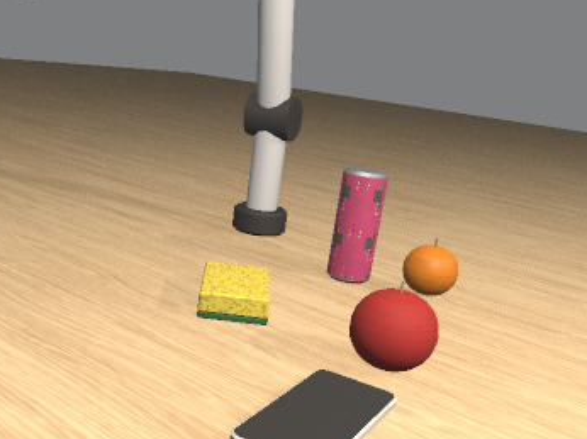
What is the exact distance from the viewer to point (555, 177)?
2.211 meters

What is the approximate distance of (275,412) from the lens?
1.635 ft

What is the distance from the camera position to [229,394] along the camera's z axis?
1.749ft

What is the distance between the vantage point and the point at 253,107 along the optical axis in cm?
100.6

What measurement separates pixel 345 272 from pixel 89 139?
108.6 cm

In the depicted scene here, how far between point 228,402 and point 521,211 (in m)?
1.156

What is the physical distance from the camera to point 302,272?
0.882m

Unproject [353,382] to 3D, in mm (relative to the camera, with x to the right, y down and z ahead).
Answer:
(49, 131, 569)

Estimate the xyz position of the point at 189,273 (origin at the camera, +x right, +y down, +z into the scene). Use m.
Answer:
(-0.120, 0.063, 0.811)

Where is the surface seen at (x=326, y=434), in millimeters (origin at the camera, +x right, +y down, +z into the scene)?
(23, 148, 479)

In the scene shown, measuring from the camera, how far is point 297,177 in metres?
1.596

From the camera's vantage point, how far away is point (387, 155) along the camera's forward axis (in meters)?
2.226

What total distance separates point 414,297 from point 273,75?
1.532 feet

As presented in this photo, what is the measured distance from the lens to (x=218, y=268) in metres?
0.754

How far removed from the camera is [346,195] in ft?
2.770
